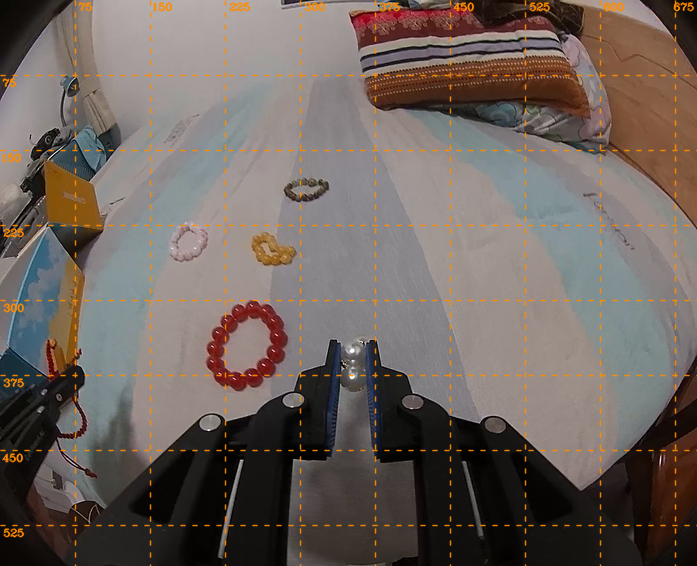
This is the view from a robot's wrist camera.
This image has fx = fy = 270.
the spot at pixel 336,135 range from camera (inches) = 20.4
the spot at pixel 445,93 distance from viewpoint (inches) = 22.8
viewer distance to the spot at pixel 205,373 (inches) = 7.5
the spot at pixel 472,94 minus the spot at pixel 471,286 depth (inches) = 12.5
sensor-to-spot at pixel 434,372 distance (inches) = 7.3
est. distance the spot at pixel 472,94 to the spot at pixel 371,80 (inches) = 11.6
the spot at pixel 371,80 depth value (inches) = 24.5
